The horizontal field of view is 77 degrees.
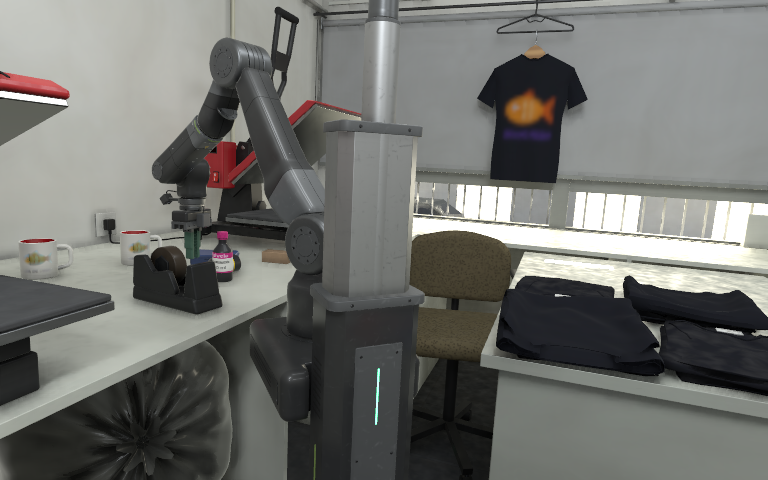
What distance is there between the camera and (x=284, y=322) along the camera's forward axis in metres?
1.03

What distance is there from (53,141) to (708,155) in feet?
9.45

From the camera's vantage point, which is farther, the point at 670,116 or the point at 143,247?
the point at 670,116

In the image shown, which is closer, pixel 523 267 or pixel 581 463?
pixel 581 463

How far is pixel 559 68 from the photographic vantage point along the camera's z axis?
258.3cm

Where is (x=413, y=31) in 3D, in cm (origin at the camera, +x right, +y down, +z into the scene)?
(17.6, -124.7, 291.7)

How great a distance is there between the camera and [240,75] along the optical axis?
3.299 ft

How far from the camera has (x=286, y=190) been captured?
3.132 feet

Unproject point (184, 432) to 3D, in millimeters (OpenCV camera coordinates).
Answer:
(-422, 407, 1032)

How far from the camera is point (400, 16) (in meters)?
2.92

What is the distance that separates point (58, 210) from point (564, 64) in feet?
7.85

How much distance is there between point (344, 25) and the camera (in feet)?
9.99

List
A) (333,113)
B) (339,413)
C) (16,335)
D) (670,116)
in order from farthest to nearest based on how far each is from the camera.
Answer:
(670,116), (333,113), (339,413), (16,335)

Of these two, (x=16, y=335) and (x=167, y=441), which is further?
(x=167, y=441)

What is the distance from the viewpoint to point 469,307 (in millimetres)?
3059

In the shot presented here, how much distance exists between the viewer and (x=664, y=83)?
252.2 centimetres

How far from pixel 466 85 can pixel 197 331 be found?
2.35 m

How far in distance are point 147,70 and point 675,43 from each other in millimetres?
2494

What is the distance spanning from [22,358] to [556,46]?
108.29 inches

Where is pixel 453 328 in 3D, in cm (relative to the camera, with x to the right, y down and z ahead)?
(27.7, 35.3, 194.4)

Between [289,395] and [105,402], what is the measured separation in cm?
41.6

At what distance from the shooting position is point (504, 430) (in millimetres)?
1012

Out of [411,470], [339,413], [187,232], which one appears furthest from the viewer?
[411,470]
